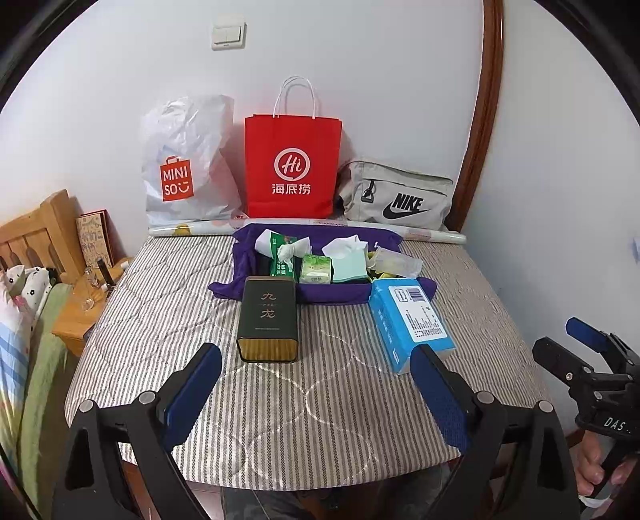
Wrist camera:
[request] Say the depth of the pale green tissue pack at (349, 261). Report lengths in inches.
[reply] The depth is 18.3 in.
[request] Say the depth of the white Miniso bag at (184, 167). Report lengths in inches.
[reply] The depth is 17.7 in.
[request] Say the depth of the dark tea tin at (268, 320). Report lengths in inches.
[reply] The depth is 12.4 in.
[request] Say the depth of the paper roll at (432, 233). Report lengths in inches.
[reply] The depth is 24.8 in.
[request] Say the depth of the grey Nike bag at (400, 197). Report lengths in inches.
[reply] The depth is 23.7 in.
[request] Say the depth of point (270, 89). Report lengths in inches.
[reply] The depth is 19.6 in.
